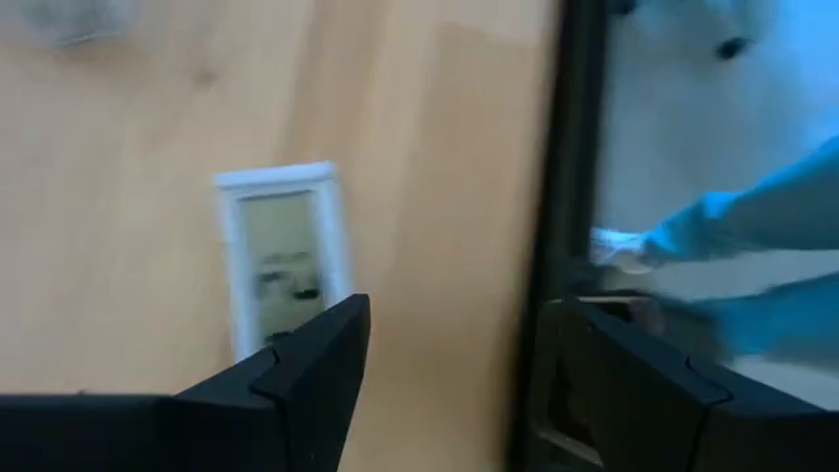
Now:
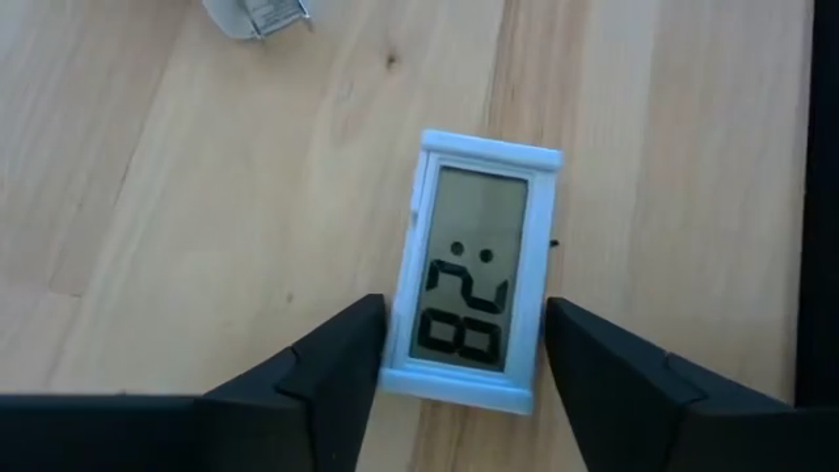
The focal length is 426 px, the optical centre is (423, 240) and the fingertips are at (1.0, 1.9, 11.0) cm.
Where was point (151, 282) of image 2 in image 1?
out of view
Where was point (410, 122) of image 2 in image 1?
[220, 140]
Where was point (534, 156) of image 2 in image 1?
[311, 172]
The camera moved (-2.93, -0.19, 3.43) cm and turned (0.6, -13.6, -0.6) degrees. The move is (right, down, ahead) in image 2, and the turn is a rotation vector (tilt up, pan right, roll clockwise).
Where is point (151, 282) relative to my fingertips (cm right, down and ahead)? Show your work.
In image 1: out of view, so can't triangulate
Depth ≈ 10.9 cm
Right of the camera = (x - centre x) · depth / focal length = (151 - 423) · 10.9 / 426 = -7.0 cm
Down from the camera = (y - centre y) · depth / focal length = (282 - 240) · 10.9 / 426 = 1.1 cm
Offset = (right, down, depth) - fingertips = (-7.0, 1.1, 10.9) - (1.0, 1.9, 11.0) = (-8.0, -0.8, -0.1) cm
Between the fingers? no
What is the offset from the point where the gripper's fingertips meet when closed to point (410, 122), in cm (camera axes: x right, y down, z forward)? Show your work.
In image 1: (220, 140)
Lens distortion: small
Without the rotation = (220, 140) rotated by (-0.6, 13.6, 0.6) degrees = (335, 151)
Parallax in x = 335 - 410 = -75 px
Pixels from centre = 335 - 423 = -88 px
Depth = (focal length · move right - pixels from centre · move ahead) / parallax = (426 · (-2.93) - (-88) · 3.43) / (-75) = (-1248.18 - (-301.84)) / (-75) = -946.34 / (-75) = 12.6 cm
Right of the camera = (x - centre x) · depth / focal length = (410 - 423) · 12.6 / 426 = -0.4 cm
Down from the camera = (y - centre y) · depth / focal length = (122 - 240) · 12.6 / 426 = -3.5 cm
Offset = (right, down, depth) - fingertips = (-0.4, -3.5, 12.6) - (1.0, 1.9, 11.0) = (-1.4, -5.4, 1.6) cm
Between the fingers? no
